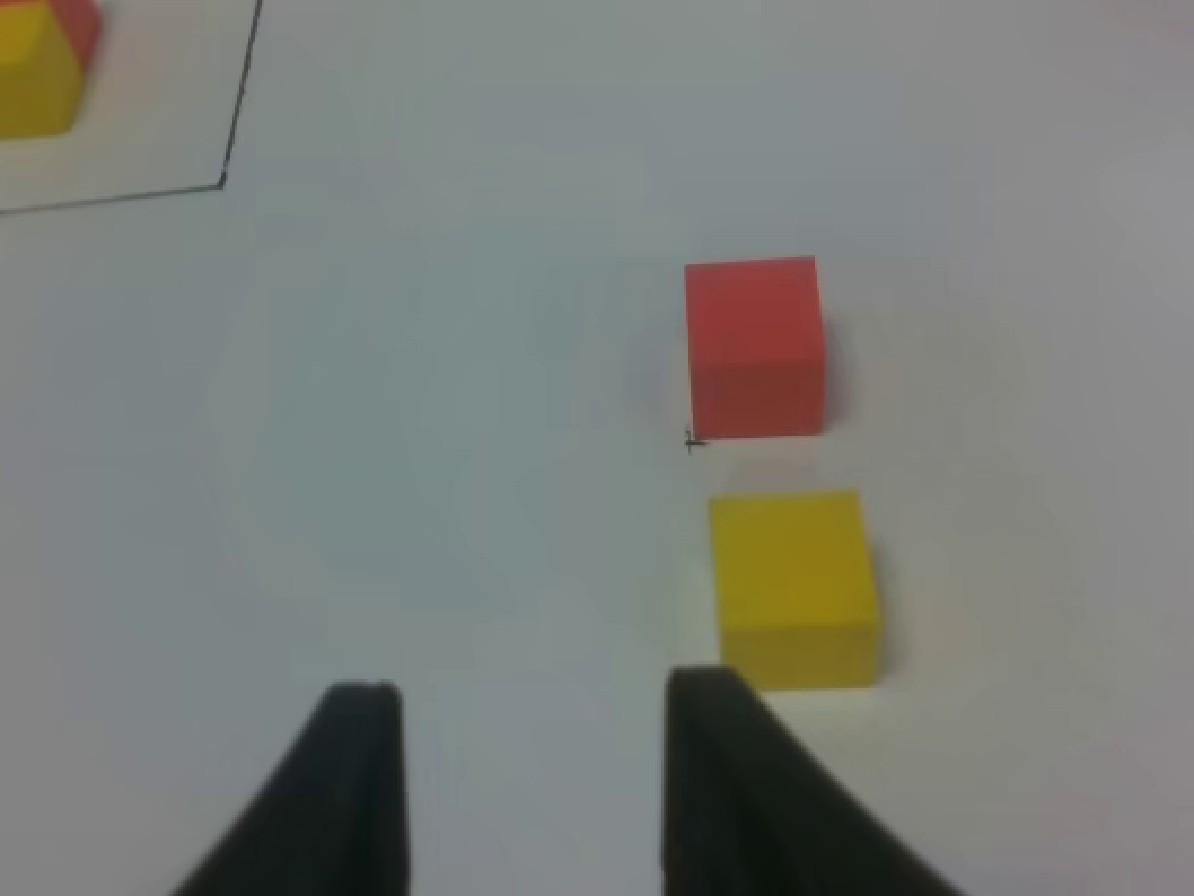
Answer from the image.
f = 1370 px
**Could you tell me the width of the yellow cube at x=800, y=619?**
4.0 cm.

**What's the red block at x=754, y=314's width?**
3.8 cm.

**Depth-wise, the red block at x=754, y=314 or the yellow cube at x=800, y=619: which comes first?**
The yellow cube.

